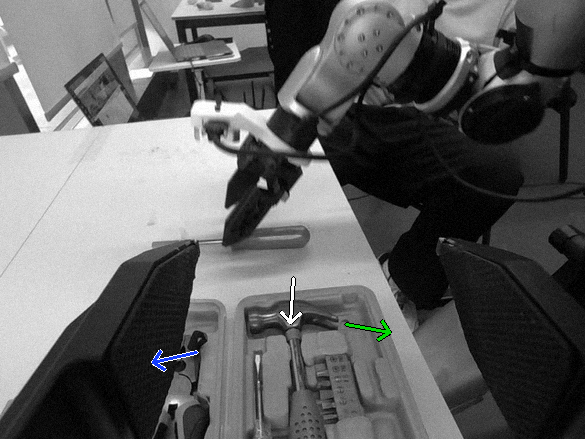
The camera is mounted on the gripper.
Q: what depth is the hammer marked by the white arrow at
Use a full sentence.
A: The hammer marked by the white arrow has a depth from the camera of 30 centimetres.
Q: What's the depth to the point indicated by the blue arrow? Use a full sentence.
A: The point indicated by the blue arrow sits 7 centimetres from the camera.
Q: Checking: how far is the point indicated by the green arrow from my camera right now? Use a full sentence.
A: In this image, the depth of the point indicated by the green arrow is roughly 28 centimetres.
